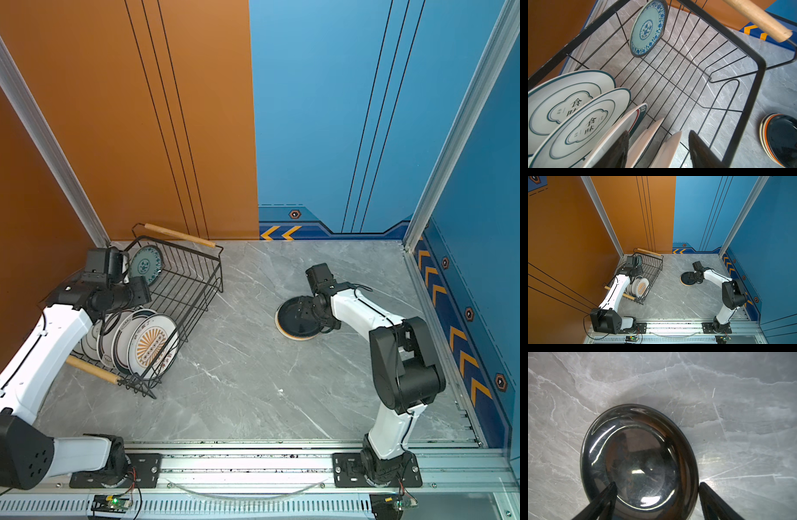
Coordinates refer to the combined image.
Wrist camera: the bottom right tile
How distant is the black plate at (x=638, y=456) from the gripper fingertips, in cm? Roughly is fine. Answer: Approximately 5 cm
